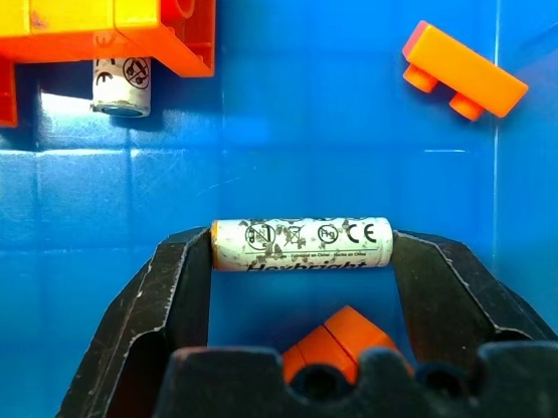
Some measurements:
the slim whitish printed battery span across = 1.3 cm
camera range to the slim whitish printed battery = 10.4 cm
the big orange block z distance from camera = 7.8 cm
